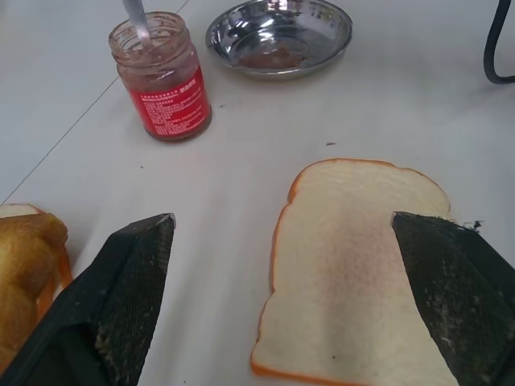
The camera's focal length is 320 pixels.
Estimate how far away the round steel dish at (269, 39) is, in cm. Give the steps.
Actual size ≈ 13.6 cm
Opposite edges: (205, 39), (350, 39)
Size in the image = 350 − 205 = 145 px
Distance from the camera = focal length × actual size ÷ size in the image = 320 × 13.6 ÷ 145 = 30.0 cm
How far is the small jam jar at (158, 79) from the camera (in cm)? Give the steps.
Actual size ≈ 5.1 cm
Opposite edges: (128, 90), (199, 64)
Size in the image = √((199 − 128)² + (90 − 64)²) = 76 px
Distance from the camera = focal length × actual size ÷ size in the image = 320 × 5.1 ÷ 76 = 21.5 cm
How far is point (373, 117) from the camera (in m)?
0.25
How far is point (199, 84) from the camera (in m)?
0.23
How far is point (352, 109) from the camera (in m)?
0.26
